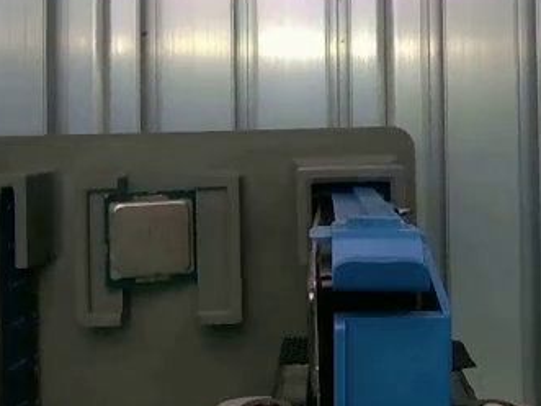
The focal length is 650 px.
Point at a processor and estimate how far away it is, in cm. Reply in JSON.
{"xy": [152, 236], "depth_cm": 25.6}
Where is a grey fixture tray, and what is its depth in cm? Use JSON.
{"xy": [5, 166], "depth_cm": 26.4}
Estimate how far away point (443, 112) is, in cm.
27.7
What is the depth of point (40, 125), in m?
0.274
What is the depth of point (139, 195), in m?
0.259
